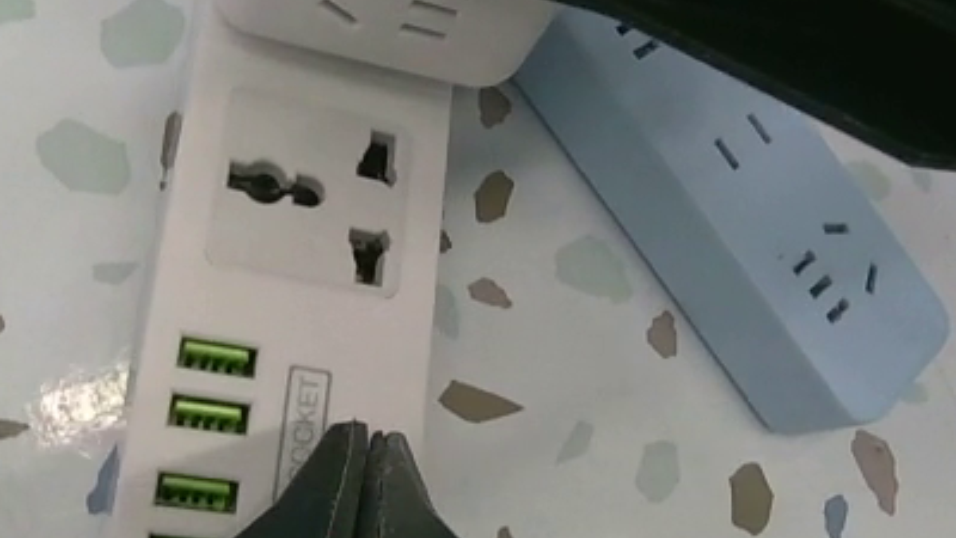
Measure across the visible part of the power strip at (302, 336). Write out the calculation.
True size ≈ 4.8 cm
Endpoints: (146, 309), (426, 358)
Size in pixels = √((426 − 146)² + (358 − 309)²) = 284 px
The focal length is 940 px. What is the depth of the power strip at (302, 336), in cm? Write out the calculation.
Depth = focal length × true size / size in pixels = 940 × 4.8 / 284 = 15.9 cm
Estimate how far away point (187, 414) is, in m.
0.147
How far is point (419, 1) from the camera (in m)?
0.144
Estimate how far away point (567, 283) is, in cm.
21.3
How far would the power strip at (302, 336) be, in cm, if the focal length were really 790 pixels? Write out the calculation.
Depth = focal length × true size / size in pixels = 790 × 4.8 / 284 = 13.4 cm
